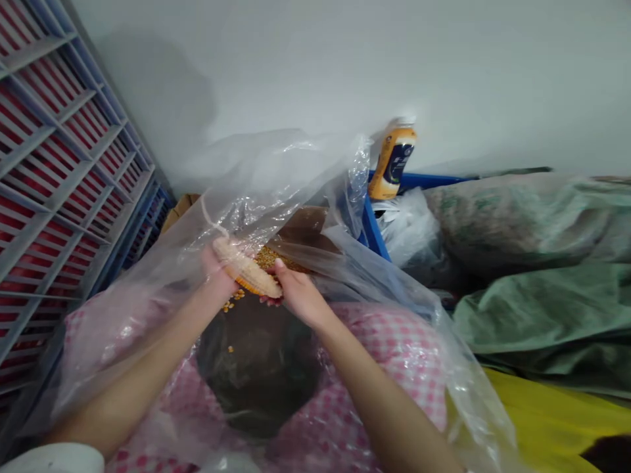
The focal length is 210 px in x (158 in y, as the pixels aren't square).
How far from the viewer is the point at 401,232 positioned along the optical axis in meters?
0.532

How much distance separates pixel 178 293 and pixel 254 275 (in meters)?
0.104

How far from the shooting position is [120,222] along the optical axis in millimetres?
302

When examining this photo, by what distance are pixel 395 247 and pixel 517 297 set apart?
0.654ft

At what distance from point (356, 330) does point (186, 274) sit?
0.891 feet

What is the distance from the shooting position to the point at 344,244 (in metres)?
0.429

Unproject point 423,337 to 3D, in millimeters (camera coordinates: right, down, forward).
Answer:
(128, 166, 296)

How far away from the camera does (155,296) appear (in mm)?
222

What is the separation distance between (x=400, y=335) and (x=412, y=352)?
0.083 feet

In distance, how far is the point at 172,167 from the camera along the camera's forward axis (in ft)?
1.646

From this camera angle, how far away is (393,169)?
50.7 centimetres

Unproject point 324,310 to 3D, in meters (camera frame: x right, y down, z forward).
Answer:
(0.009, 0.116, 0.253)

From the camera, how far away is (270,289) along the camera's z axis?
0.263 metres

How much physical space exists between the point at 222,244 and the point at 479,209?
52.2 cm

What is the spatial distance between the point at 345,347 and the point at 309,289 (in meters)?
0.088

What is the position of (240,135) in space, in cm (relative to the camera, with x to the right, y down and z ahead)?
(-17.2, -30.9, 44.8)

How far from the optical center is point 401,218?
544 mm

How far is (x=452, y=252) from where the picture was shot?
58.4 cm
